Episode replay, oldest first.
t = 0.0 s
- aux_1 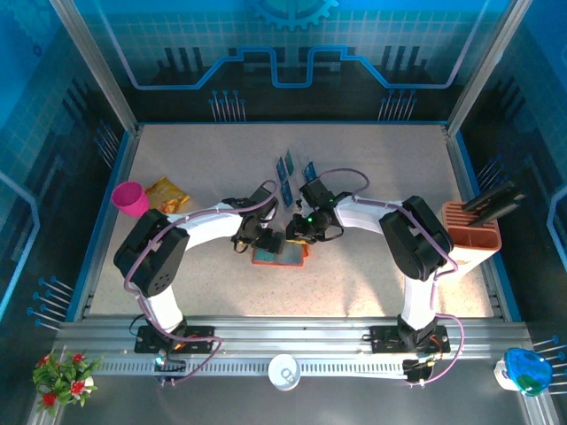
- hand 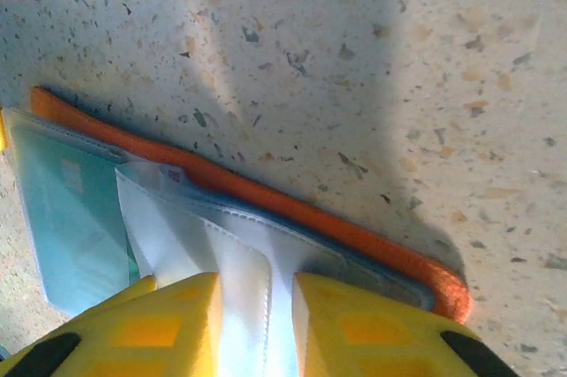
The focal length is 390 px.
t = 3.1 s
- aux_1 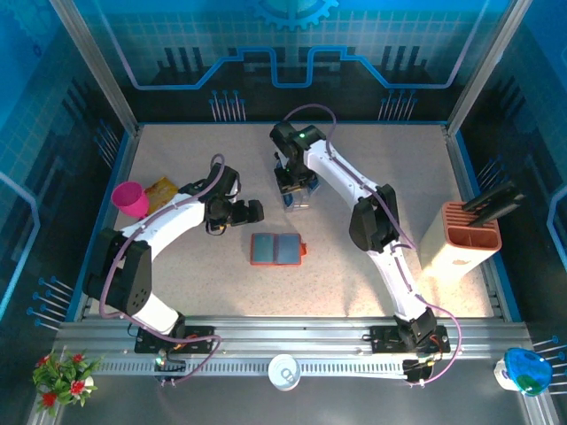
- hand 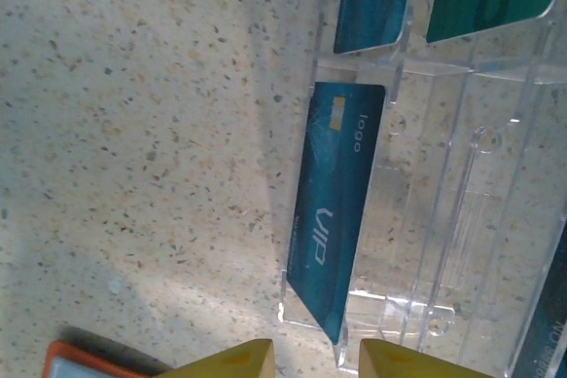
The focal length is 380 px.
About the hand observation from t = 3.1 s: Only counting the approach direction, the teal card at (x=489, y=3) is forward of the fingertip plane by 4.0 centimeters.
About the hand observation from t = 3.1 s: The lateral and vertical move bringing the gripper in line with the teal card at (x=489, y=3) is 4.3 centimeters to the right and 7.8 centimeters up.
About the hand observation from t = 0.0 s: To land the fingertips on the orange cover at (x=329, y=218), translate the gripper 1.6 centimeters to the right, 2.0 centimeters up and 0.2 centimeters forward.
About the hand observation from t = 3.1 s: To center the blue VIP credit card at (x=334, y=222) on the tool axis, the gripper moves 0.6 centimeters to the right and 1.2 centimeters up.
